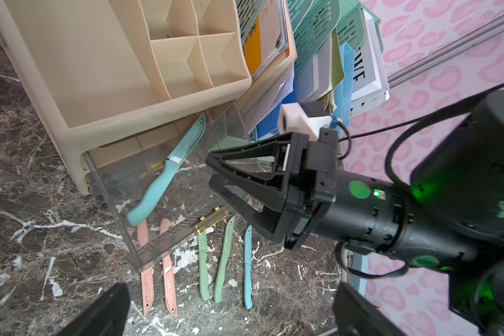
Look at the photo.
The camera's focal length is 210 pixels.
### how much further does the gripper need to advance to be level with the beige organizer at pixel (84, 69)
Give it in mm. Roughly is fine. Write numbers in words.
one hundred forty millimetres

### How far sideways must you move the gripper to be aligned with the teal knife at pixel (165, 180) (mm)? Roughly is fine. Write numbers in words.
left: eighty millimetres

### I'm trying to aim at the beige organizer at pixel (84, 69) — tell me the sideways and up/down shift. Give it in mm. Roughly is fine. Write numbers in words.
left: one hundred twenty-eight millimetres, then up: eighty-three millimetres

